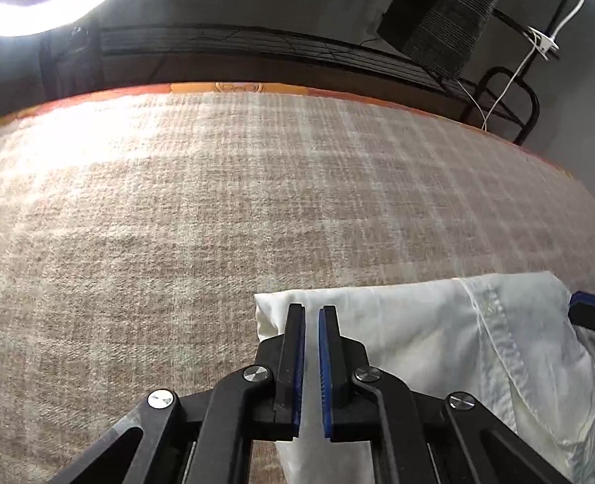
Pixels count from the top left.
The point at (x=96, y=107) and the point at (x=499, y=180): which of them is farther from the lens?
the point at (x=499, y=180)
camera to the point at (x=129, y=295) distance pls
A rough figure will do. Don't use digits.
fifteen centimetres
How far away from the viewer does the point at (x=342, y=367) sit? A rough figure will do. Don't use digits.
eight centimetres
